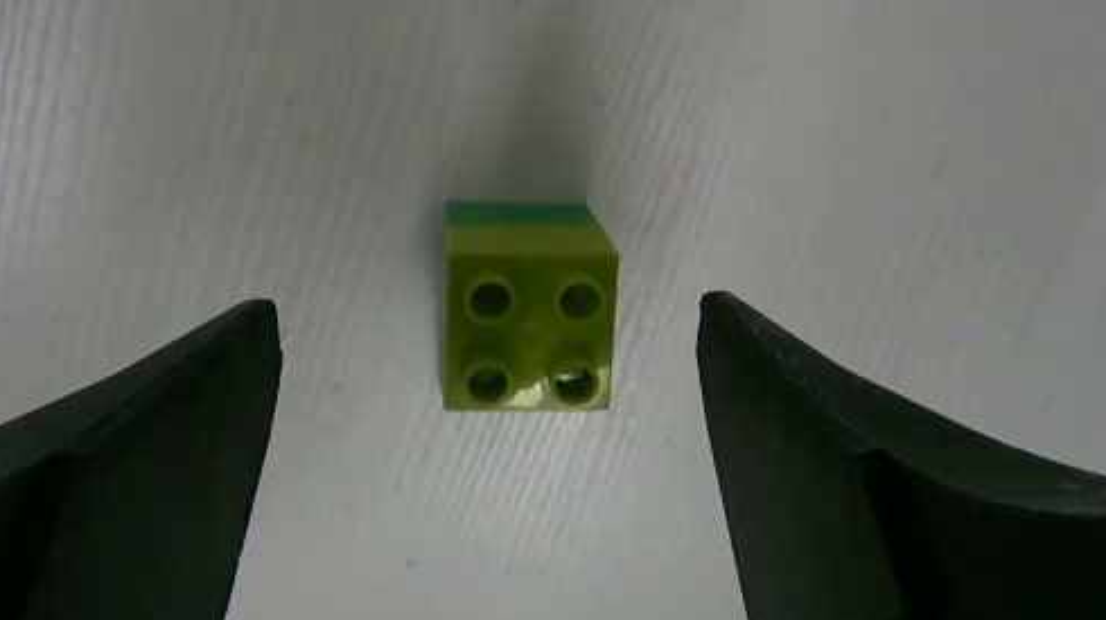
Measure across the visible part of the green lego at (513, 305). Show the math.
Actual span ≈ 3.1 cm
Endpoints: (446, 305), (616, 307)
Apparent span = sqrt((616 - 446)^2 + (307 - 305)^2) = 170 px
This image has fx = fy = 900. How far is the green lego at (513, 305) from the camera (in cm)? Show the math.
Depth = focal length * actual span / apparent span = 900 * 3.1 / 170 = 16.4 cm
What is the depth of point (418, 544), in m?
0.220
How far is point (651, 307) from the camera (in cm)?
20.9
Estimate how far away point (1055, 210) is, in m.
0.211
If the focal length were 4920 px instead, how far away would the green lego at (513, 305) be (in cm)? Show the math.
Depth = focal length * actual span / apparent span = 4920 * 3.1 / 170 = 89.7 cm
